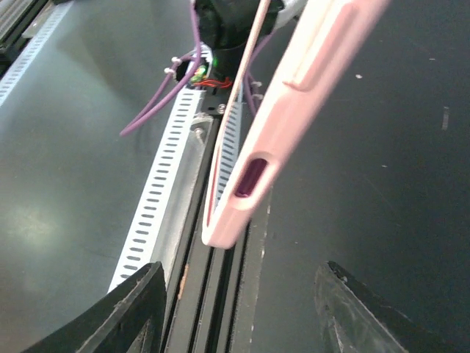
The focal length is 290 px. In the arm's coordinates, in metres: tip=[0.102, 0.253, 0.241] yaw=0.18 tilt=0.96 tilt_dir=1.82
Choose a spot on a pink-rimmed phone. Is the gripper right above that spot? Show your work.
Pink-rimmed phone: pixel (333, 27)
Going straight down, the gripper lands at: (260, 317)
Gap right in the picture ≈ 0.024 m
Gap up in the picture ≈ 0.032 m
Picture right, in the arm's axes = (cos(yaw), sin(yaw)) = (cos(0.18), sin(0.18)) = (0.984, 0.179)
Picture up, in the arm's axes = (-sin(yaw), cos(yaw)) = (-0.179, 0.984)
Move = gap right · picture right + gap up · picture up = 0.024 · (0.984, 0.179) + 0.032 · (-0.179, 0.984) = (0.018, 0.036) m
Target = tip + move = (0.102, 0.253) + (0.018, 0.036) = (0.120, 0.289) m
Distance to move = √(0.018² + 0.036²) = 0.040 m
Lined up (within 0.02 m)? 0.040 ≥ 0.02, so no
